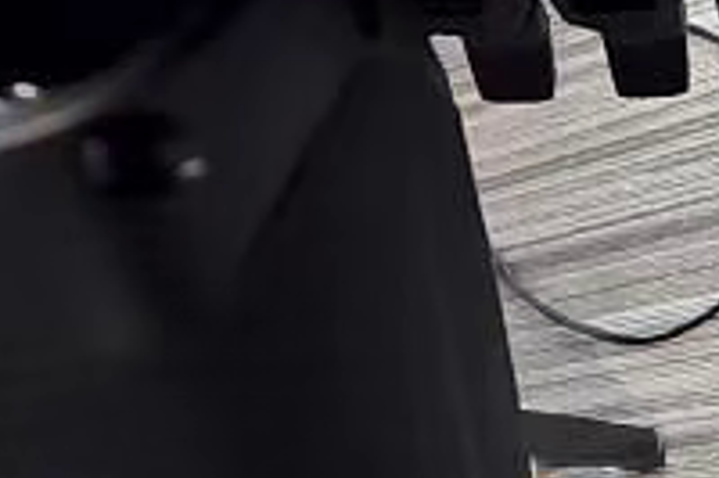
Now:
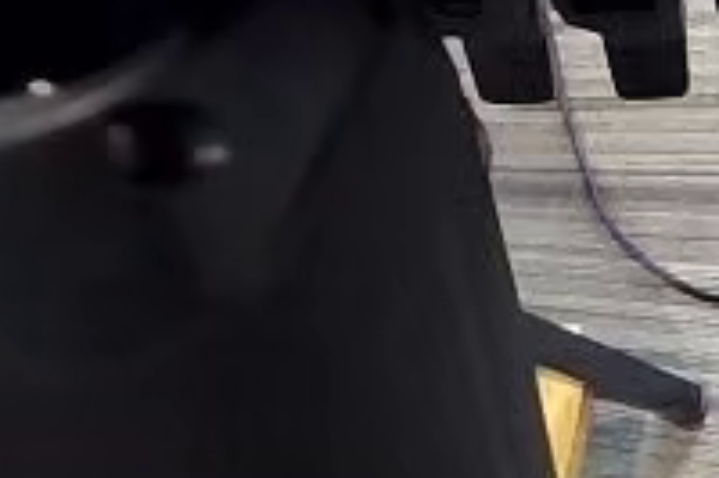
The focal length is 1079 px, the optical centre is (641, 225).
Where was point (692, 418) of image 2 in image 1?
[652, 462]
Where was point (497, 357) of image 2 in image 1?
on the gripper
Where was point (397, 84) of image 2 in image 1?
on the gripper
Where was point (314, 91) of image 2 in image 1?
on the gripper
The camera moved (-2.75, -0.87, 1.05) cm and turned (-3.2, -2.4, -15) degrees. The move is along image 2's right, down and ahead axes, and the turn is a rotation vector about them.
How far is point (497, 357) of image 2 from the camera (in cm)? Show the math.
In image 1: it moves with the camera, so can't triangulate
Depth by eye: about 6.3 cm
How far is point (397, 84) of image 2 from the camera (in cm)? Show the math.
In image 1: it moves with the camera, so can't triangulate
Depth by eye: about 5.7 cm
